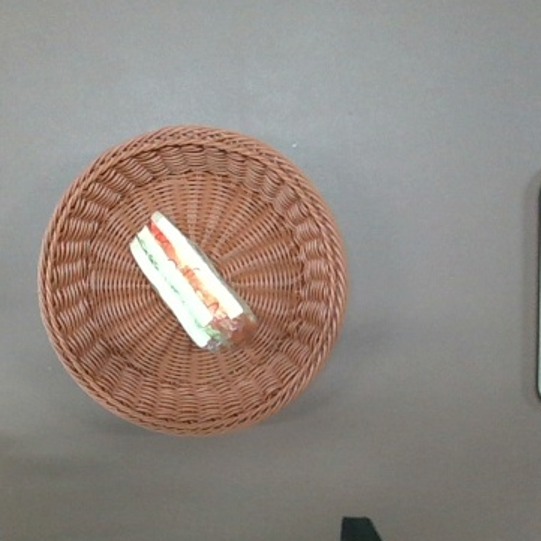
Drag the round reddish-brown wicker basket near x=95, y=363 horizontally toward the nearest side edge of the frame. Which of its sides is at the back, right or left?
Right.

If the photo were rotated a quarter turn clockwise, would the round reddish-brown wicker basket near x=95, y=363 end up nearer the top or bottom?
Top.

